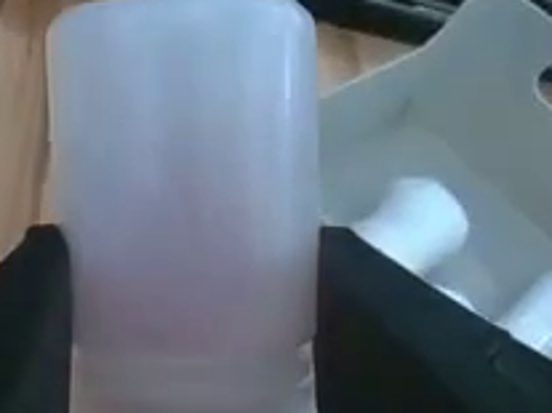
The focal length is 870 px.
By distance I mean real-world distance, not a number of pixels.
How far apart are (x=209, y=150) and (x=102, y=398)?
0.108 ft

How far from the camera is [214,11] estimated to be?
0.323ft

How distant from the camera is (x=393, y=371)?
0.264 ft

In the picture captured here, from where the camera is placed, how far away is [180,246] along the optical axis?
0.100 m

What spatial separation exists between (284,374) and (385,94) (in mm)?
293

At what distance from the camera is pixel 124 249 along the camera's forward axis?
3.96 inches

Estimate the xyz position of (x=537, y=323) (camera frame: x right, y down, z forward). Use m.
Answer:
(0.095, 0.043, 0.353)

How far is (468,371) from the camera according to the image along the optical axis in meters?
0.074

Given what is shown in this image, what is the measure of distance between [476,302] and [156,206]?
297 millimetres

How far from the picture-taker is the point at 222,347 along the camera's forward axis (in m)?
0.103

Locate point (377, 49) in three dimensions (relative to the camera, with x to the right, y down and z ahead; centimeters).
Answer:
(5.3, -8.6, 48.1)

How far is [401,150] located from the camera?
424 millimetres

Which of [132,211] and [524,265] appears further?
[524,265]

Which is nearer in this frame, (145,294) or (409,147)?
(145,294)

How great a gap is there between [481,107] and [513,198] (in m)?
0.044

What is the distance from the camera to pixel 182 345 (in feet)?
0.338

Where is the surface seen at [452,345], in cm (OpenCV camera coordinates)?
(1.4, 1.1, 7.9)

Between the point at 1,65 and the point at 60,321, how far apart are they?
28.8 cm

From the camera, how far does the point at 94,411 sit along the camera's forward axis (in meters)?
0.106
